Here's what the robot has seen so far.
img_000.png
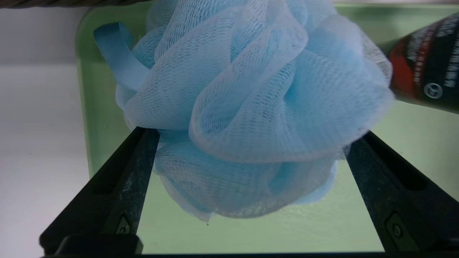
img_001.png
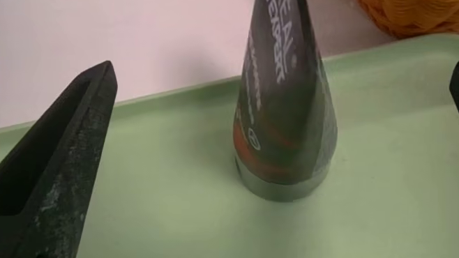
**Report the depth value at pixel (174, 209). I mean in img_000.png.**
Relative to the camera, pixel (174, 209) sits at a depth of 20.5 cm.

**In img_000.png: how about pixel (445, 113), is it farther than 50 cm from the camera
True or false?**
False

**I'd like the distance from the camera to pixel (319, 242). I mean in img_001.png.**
The scene depth at pixel (319, 242) is 21.8 cm.

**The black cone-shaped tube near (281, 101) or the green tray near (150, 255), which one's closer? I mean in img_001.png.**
The nearer to the camera, of the green tray near (150, 255) and the black cone-shaped tube near (281, 101), is the black cone-shaped tube.

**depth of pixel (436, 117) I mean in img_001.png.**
The scene depth at pixel (436, 117) is 24.5 cm.

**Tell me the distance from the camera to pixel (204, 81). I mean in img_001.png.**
Pixel (204, 81) is at a depth of 26.7 cm.

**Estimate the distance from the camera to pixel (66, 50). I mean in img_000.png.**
Pixel (66, 50) appears at a camera distance of 18.1 cm.

